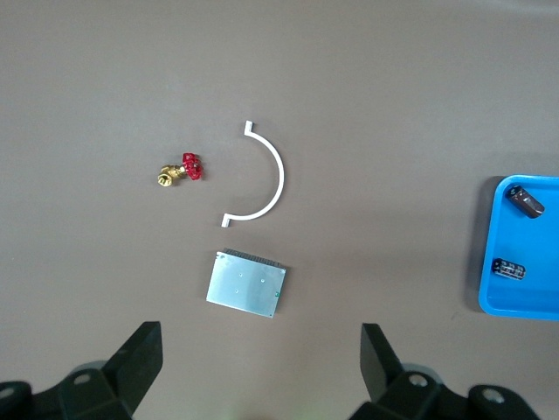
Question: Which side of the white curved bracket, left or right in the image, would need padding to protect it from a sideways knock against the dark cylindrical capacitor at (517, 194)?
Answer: right

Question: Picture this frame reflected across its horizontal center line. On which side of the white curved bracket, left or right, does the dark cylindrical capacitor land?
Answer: right

